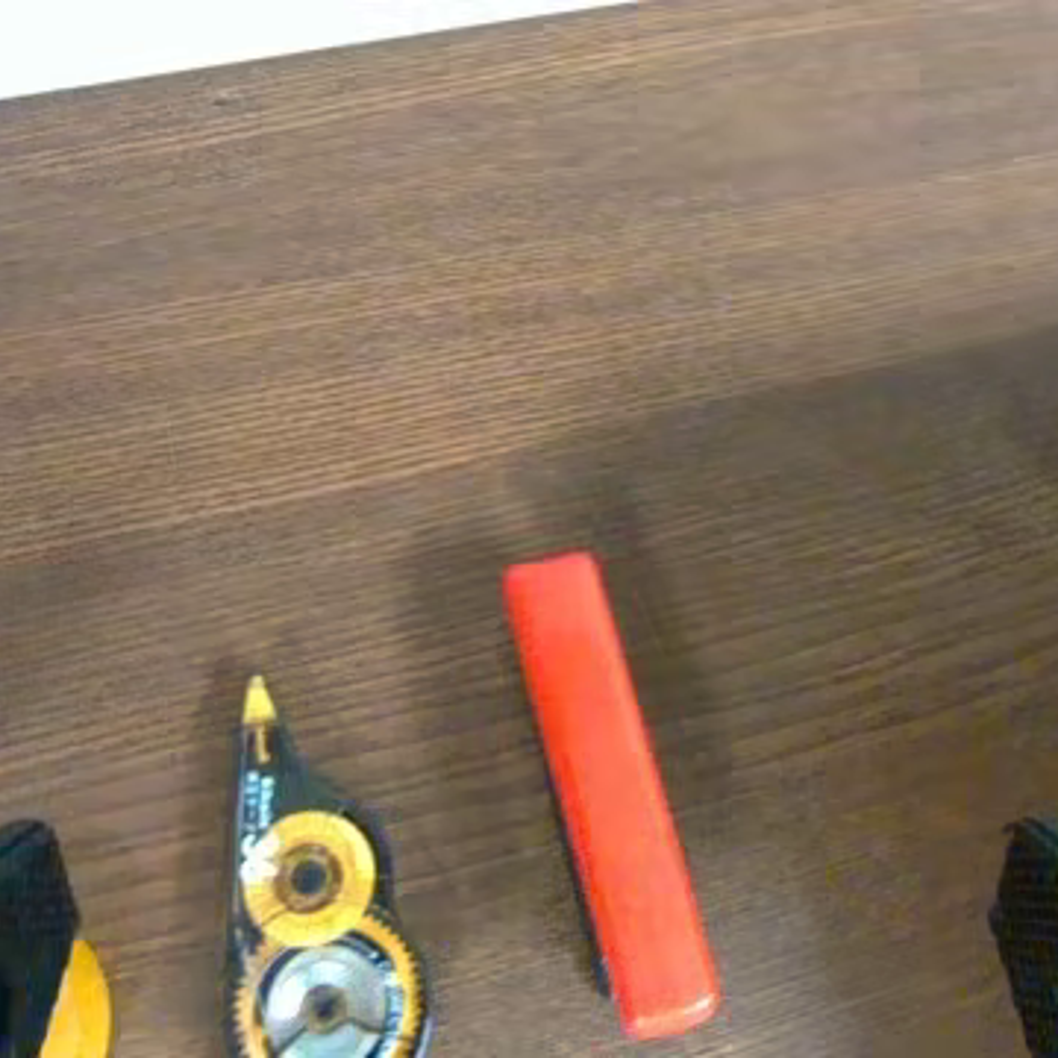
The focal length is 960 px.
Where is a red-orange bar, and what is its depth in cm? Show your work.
Pixel: (624, 841)
Opposite edges: (562, 808), (658, 782)
Size in the image = √((658 − 562)² + (808 − 782)²) = 99 px
Real size ≈ 2.1 cm
Depth = focal length × real size / size in the image = 960 × 2.1 / 99 = 20.4 cm
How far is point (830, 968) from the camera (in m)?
0.23
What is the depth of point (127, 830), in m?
0.23
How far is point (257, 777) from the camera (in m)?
0.22
